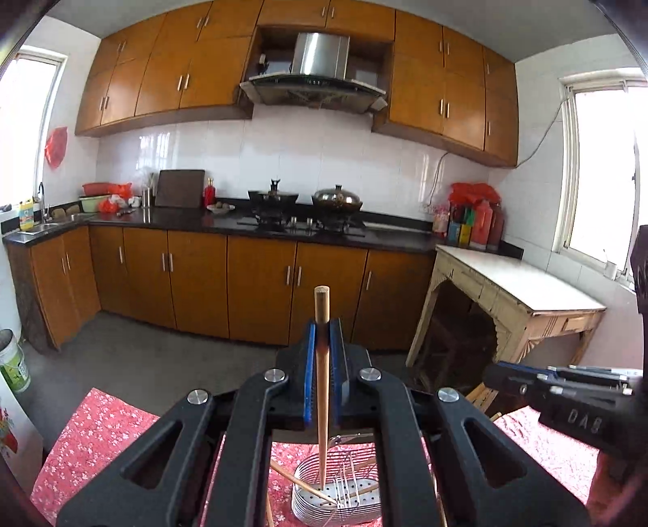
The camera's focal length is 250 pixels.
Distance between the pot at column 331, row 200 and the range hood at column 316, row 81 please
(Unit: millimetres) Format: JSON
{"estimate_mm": 704}
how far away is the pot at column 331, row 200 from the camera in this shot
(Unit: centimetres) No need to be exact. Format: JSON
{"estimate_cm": 139}
